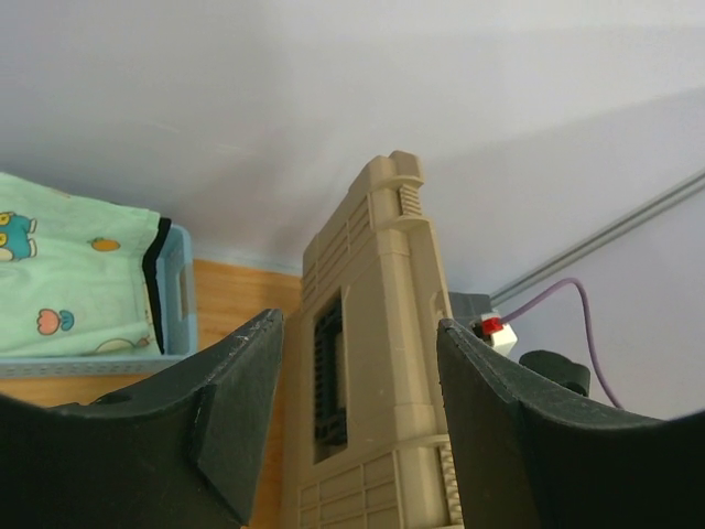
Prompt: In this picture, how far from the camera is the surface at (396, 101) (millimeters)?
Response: Roughly 567 millimeters.

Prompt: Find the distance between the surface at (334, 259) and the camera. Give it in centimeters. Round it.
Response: 50 centimeters or so.

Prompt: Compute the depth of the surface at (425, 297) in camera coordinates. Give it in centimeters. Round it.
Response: That's 38 centimeters.

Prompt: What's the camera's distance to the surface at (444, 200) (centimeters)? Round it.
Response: Approximately 78 centimeters.

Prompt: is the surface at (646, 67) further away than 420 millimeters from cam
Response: yes

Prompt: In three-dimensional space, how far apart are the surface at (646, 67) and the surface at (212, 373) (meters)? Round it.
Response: Approximately 0.74 meters.

